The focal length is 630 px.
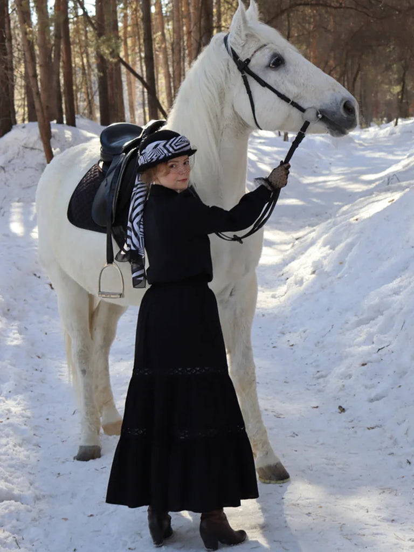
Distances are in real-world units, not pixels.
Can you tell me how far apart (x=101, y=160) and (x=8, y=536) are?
2.31 meters

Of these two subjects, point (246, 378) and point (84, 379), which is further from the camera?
point (84, 379)

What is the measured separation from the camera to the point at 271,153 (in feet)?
75.7

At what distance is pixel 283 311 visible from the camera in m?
6.98

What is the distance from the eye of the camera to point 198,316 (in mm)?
2861

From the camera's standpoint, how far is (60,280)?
4469 millimetres

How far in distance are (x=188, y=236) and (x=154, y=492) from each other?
115cm

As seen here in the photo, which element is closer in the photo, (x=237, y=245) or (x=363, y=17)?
(x=237, y=245)

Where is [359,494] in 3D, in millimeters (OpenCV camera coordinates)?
(819, 1173, 3373)

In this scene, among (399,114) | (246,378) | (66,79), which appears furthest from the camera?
(399,114)

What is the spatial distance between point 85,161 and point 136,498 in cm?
251

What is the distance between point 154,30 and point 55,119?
1587 cm

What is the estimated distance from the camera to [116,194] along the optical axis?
3.59m

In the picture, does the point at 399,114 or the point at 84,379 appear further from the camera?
the point at 399,114

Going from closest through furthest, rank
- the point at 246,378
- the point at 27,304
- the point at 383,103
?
the point at 246,378 → the point at 27,304 → the point at 383,103

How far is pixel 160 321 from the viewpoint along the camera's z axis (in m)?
2.86

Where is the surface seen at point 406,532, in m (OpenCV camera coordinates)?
(0.93, 1.19, 2.91)

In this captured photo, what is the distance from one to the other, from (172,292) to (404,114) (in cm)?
4203

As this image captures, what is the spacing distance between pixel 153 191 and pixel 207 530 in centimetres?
156

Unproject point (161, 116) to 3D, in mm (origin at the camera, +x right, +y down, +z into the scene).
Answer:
(-1467, -5132, 20203)

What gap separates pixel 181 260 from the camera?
2.81 metres

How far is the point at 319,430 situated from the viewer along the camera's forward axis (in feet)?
14.2

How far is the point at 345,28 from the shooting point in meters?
17.7
